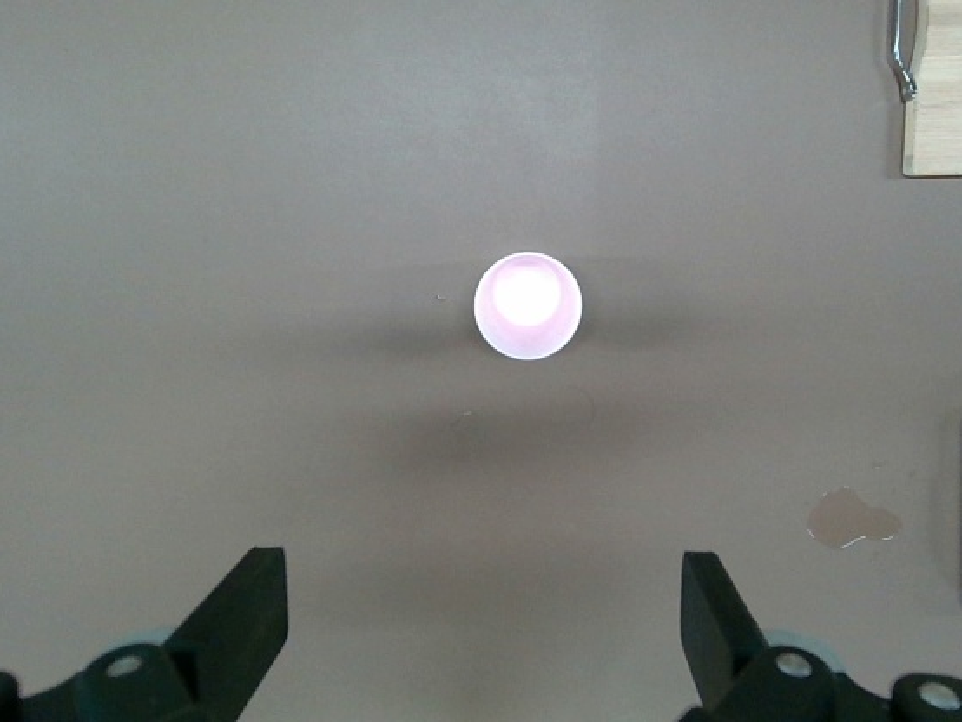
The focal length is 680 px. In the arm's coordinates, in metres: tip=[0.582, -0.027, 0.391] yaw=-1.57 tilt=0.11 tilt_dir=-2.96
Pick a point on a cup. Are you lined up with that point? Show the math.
Cup: at (530, 306)
Where the gripper would land: (507, 298)
Error right in the picture ~ 0.018 m
Error up in the picture ~ -0.007 m
Picture right, in the arm's axes = (cos(yaw), sin(yaw)) = (cos(-1.57), sin(-1.57)) = (0.001, -1.000)
Picture up, in the arm's axes = (-sin(yaw), cos(yaw)) = (1.000, 0.001)
Move = error right * picture right + error up * picture up = 0.018 * (0.001, -1.000) + (-0.007) * (1.000, 0.001) = (-0.007, -0.018) m
Goal = tip + move = (0.582, -0.027) + (-0.007, -0.018) = (0.575, -0.045) m
Length of the move = sqrt((-0.007)**2 + (-0.018)**2) = 0.019 m
Lined up (within 0.02 m)? 0.019 < 0.02, so yes
